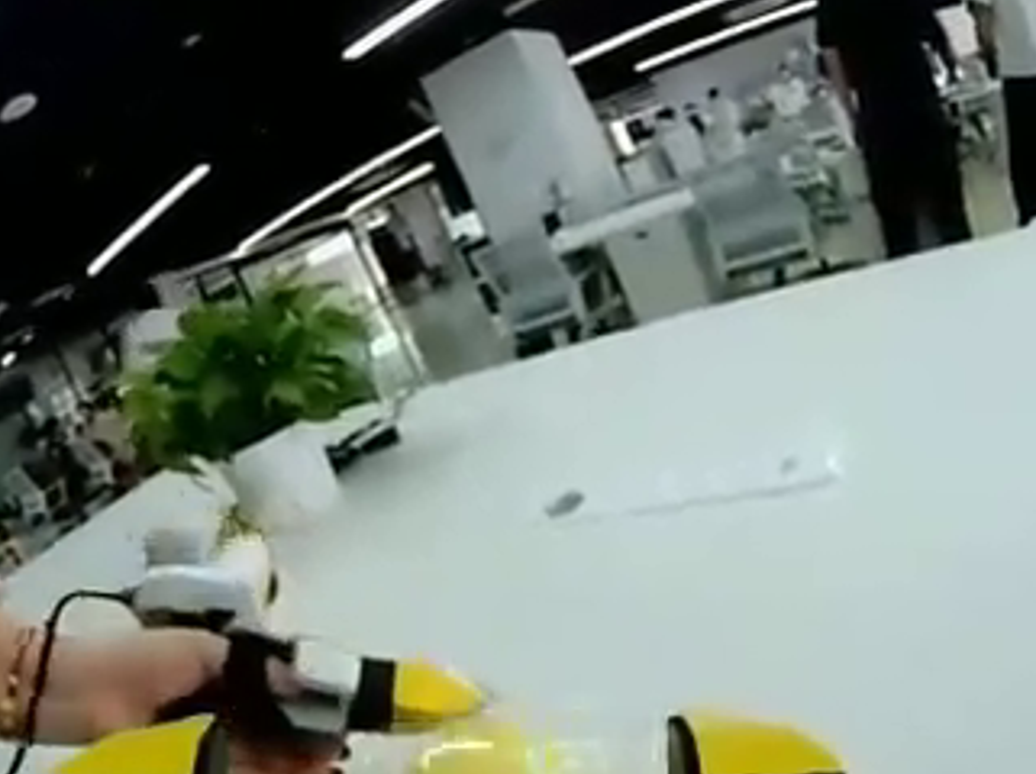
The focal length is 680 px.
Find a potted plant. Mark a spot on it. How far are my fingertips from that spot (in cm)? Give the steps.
Where the fingertips would meet: at (503, 705), depth ≈ 12.8 cm
Potted plant: at (266, 366), depth ≈ 86.3 cm
Ahead = object depth - fingertip depth = 86.3 - 12.8 = 73.5 cm
Right of the fingertips ≈ -24.5 cm
Down from the fingertips ≈ -13.5 cm
Straight-line distance = sqrt(ahead^2 + right^2 + down^2) = sqrt(73.5^2 + (-24.5)^2 + (-13.5)^2) = 78.6 cm
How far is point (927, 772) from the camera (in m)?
0.208
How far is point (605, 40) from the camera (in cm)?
537.3
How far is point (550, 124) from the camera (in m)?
5.059
